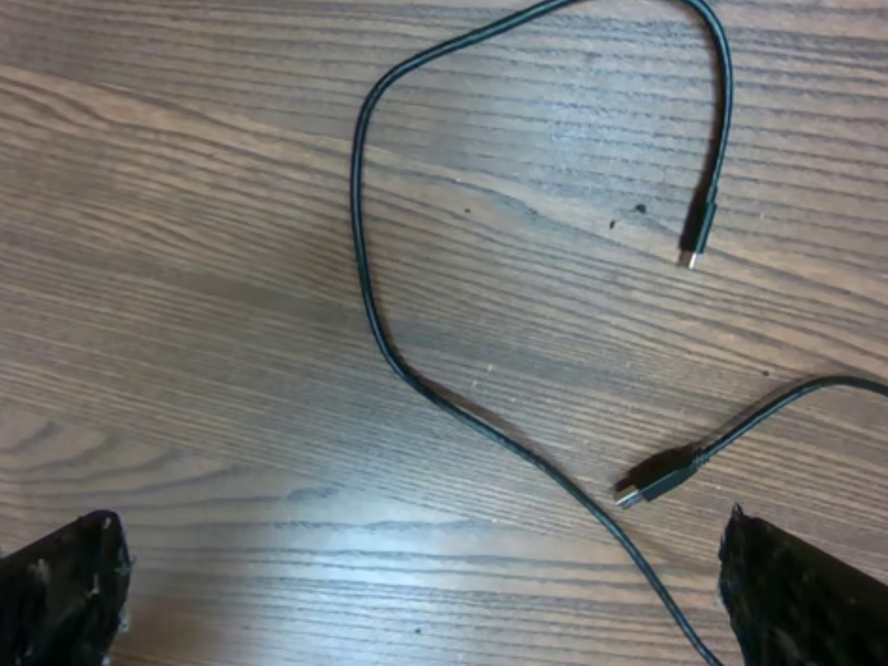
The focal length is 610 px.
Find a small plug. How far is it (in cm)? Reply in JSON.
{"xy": [661, 475], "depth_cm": 29.6}
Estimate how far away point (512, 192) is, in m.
0.273
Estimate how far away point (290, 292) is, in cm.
28.6
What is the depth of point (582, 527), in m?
0.309
